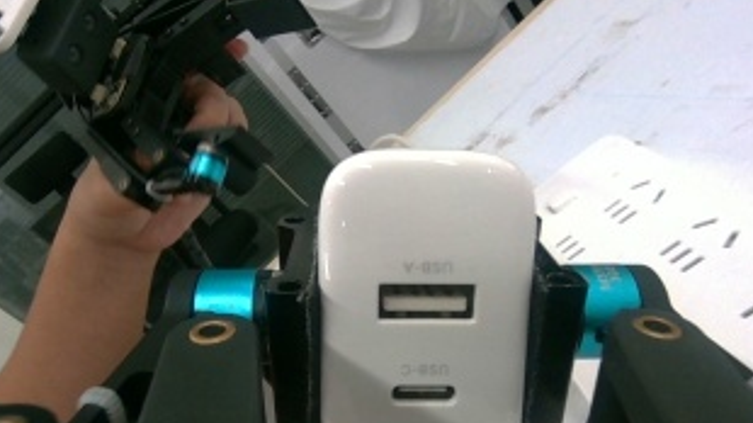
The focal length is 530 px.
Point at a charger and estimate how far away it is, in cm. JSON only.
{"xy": [428, 212], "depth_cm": 8.3}
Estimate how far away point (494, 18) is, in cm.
175.1
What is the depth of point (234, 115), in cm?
29.9
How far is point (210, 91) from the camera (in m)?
0.29
